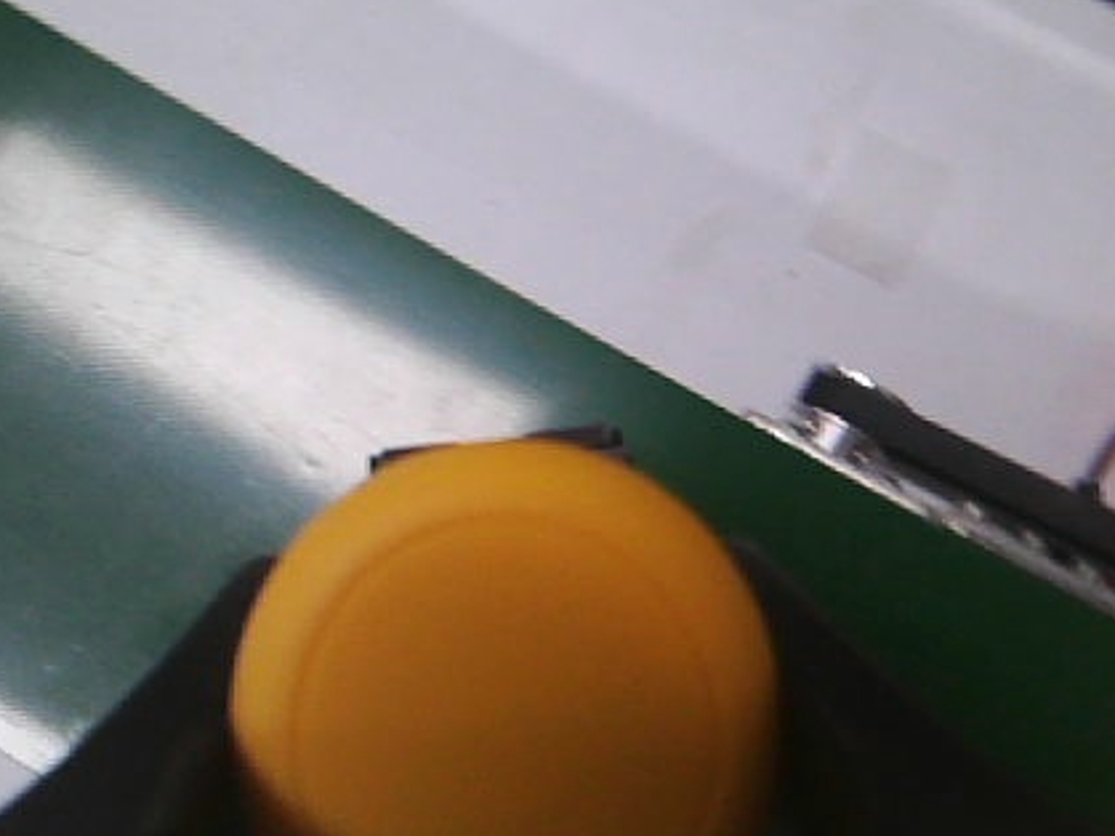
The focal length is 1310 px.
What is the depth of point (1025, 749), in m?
0.288
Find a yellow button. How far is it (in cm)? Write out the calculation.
Position in the image: (504, 698)
Endpoints: (232, 702), (775, 702)
Size in pixels = 775 - 232 = 543 px
True size ≈ 3.5 cm
Depth = focal length * true size / size in pixels = 1310 * 3.5 / 543 = 8.4 cm
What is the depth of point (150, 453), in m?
0.307
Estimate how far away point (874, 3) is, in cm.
39.3
